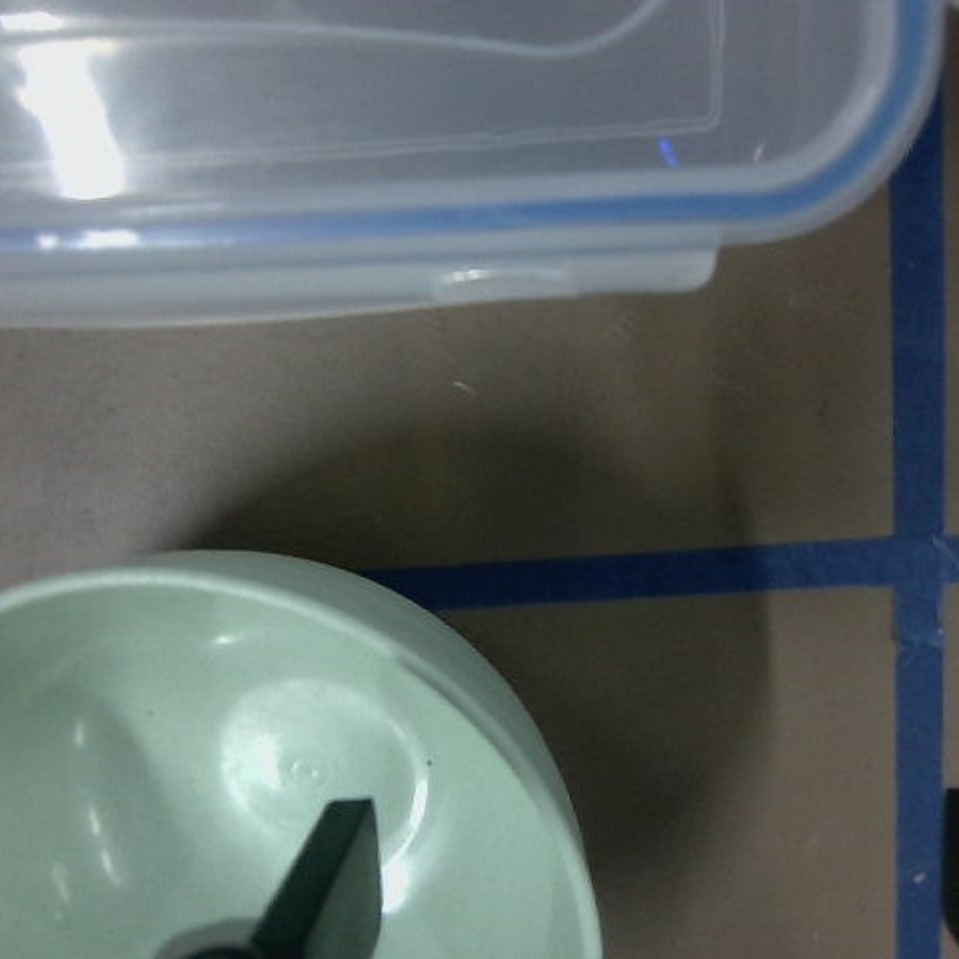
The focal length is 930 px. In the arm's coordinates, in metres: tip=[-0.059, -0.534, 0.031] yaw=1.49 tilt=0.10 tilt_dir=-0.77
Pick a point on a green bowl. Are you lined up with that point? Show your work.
Green bowl: pixel (156, 720)
Spot straight below the gripper: (654, 720)
Gap right in the picture ≈ -0.107 m
Gap up in the picture ≈ 0.002 m
Picture right, in the arm's axes = (cos(yaw), sin(yaw)) = (cos(1.49), sin(1.49)) = (0.081, 0.997)
Picture up, in the arm's axes = (-sin(yaw), cos(yaw)) = (-0.997, 0.081)
Move = gap right * picture right + gap up * picture up = -0.107 * (0.081, 0.997) + 0.002 * (-0.997, 0.081) = (-0.011, -0.107) m
New position = tip + move = (-0.059, -0.534) + (-0.011, -0.107) = (-0.070, -0.641) m
Length of the move = sqrt((-0.011)^2 + (-0.107)^2) = 0.108 m
Lined up (within 0.02 m)? 0.108 >= 0.02, so no
